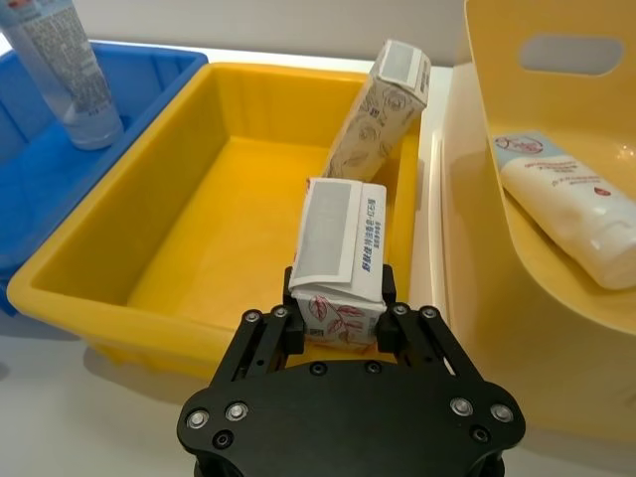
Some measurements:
[request] Is the separation between pixel (426, 235) and the camera under 210 millimetres? Answer yes or no.
[reply] no
[request] how far apart pixel (598, 33) and pixel (481, 276)
Answer in mm.
[reply] 242
[request] From this vantage point, how far off is pixel (481, 276) (mm)?
[reply] 160
[request] Estimate the distance that separates pixel (6, 208) and pixel (265, 105). Answer in mm.
[reply] 215
[request] Quick one: depth of pixel (598, 33) (mm)?
[reply] 278
[request] Give me the range from the camera to pixel (503, 268). Answer in mm.
[reply] 134
